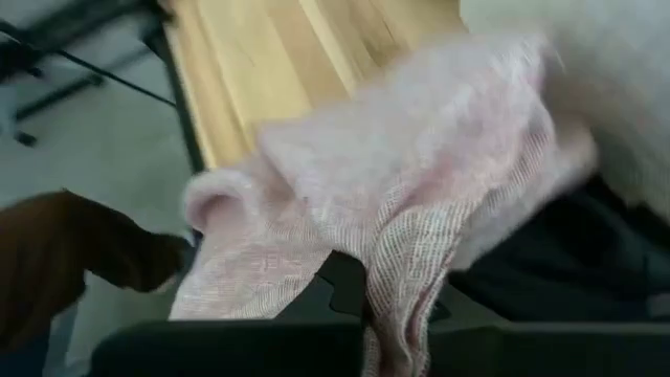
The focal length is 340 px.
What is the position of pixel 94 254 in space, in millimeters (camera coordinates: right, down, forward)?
(-592, 157, 825)

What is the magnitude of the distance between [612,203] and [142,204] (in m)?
1.369

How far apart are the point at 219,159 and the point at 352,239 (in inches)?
13.13

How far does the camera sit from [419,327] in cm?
6.2

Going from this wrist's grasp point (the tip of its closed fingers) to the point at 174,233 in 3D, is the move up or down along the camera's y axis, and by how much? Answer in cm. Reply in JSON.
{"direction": "down", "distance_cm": 13.0}

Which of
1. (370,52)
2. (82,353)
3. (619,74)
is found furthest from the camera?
(82,353)

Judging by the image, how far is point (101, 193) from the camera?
1.319m

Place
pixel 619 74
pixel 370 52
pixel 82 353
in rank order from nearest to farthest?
pixel 619 74, pixel 370 52, pixel 82 353

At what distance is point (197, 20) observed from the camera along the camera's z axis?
18.68 inches

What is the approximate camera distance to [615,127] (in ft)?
0.828

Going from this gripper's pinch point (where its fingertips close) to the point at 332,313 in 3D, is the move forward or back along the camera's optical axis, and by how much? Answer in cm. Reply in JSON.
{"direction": "back", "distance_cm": 5.0}

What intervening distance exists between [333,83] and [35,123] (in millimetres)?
1757

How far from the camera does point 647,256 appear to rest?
0.816 feet

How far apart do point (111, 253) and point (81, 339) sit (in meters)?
0.538

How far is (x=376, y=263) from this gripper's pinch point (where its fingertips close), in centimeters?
2.4

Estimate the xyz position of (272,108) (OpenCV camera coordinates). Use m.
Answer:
(-0.074, -0.098, 0.402)

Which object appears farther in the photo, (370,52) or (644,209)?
(370,52)

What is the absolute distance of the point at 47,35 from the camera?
0.509 meters

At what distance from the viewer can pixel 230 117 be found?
1.349ft

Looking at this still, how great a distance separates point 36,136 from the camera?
1.481m

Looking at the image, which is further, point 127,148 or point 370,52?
point 127,148

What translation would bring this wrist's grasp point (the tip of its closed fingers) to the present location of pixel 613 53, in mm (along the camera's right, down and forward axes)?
(176, -110, 115)

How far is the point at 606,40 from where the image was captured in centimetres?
22.5

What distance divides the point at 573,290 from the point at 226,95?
40.9cm

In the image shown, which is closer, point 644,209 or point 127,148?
point 644,209

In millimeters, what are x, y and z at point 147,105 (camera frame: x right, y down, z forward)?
(-782, -357, 1398)

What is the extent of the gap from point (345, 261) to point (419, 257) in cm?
1.8
